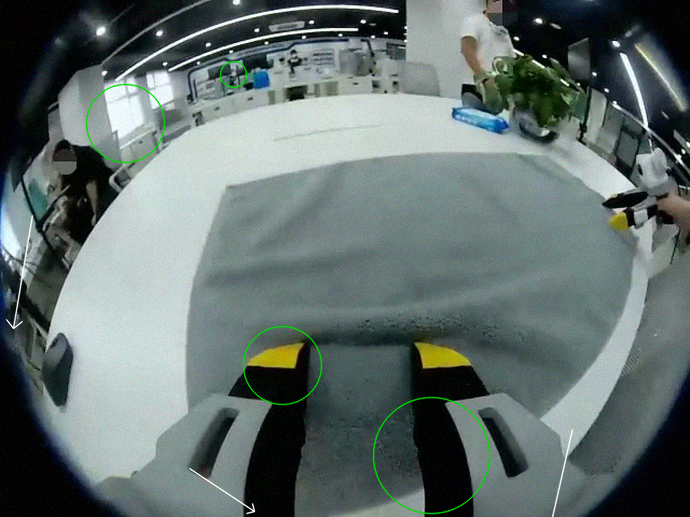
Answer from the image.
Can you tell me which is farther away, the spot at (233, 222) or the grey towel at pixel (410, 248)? The spot at (233, 222).
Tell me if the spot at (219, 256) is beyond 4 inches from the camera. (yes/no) Yes.
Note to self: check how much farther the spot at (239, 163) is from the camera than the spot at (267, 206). 4.0 inches.
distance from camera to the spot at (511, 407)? 2.0 inches.
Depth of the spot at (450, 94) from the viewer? 71.0 inches.
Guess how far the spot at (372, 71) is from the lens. 105.5 inches.
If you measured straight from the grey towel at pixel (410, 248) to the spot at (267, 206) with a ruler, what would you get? 5.9 inches.
